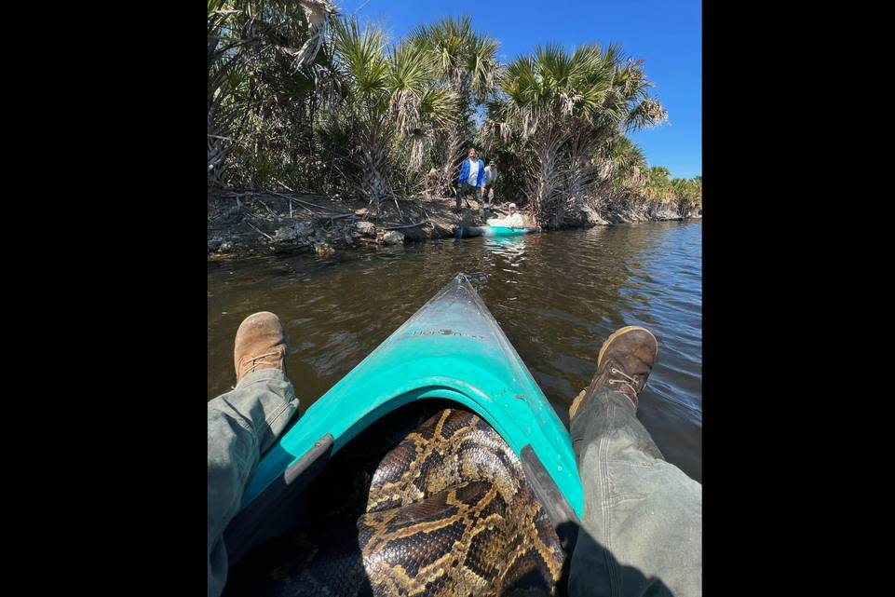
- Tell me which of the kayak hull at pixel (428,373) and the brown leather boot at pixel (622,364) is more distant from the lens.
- The brown leather boot.
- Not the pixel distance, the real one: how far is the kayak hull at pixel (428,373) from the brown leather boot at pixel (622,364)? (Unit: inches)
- Approximately 20.6in.
